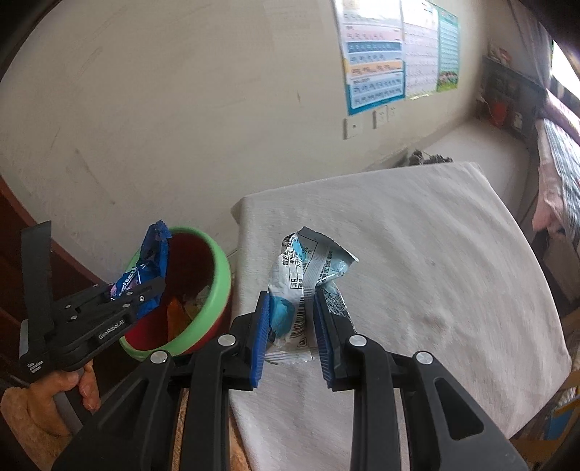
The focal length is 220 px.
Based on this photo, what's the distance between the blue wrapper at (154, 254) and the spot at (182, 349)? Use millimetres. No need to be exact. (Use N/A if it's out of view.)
132 millimeters

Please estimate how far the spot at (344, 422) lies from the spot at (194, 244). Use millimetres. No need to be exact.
377 millimeters

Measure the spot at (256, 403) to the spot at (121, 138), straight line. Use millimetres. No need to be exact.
573 millimeters

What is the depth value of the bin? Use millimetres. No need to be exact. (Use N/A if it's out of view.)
301 millimeters

